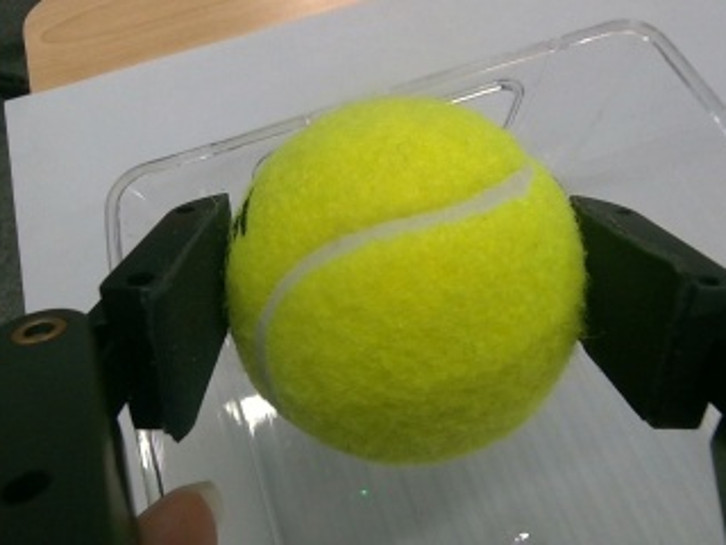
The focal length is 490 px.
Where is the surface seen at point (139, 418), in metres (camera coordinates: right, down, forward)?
(-0.038, 0.025, 0.083)

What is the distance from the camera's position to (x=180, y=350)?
3.20 inches

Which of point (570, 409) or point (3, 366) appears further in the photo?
point (570, 409)

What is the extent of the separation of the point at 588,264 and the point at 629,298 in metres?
0.013

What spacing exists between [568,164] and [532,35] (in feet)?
0.251

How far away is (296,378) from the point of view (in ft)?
0.278

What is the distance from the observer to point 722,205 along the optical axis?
0.635 ft

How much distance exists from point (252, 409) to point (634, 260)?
0.131m

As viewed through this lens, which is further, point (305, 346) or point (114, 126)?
point (114, 126)

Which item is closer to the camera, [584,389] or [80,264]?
[584,389]

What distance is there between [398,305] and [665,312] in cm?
4.3

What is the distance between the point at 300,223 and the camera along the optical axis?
0.082m

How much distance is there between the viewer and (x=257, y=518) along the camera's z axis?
0.156 m

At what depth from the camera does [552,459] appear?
15.7cm

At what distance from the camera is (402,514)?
152 millimetres

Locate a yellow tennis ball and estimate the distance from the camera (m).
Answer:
[407, 271], 0.076 m

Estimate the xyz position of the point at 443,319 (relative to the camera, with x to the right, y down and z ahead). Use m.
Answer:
(0.013, 0.007, 0.077)

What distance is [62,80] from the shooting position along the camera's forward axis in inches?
10.76
